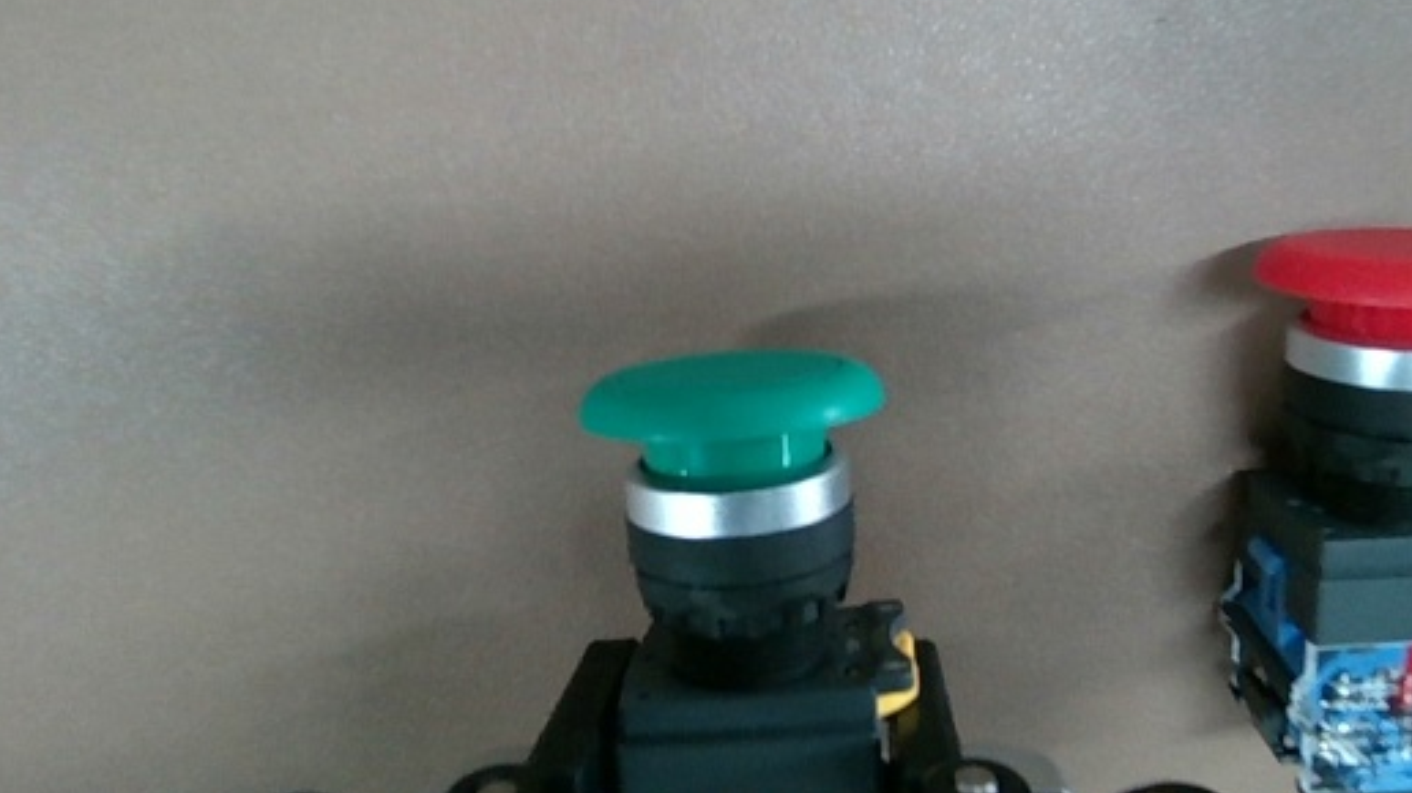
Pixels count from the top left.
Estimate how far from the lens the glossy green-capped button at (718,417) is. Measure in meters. 0.124 meters, roughly.
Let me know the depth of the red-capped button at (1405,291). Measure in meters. It's 0.133 meters away.
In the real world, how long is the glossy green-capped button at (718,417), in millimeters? It measures roughly 34 millimeters.
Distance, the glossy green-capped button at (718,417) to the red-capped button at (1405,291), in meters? My estimate is 0.088 meters.
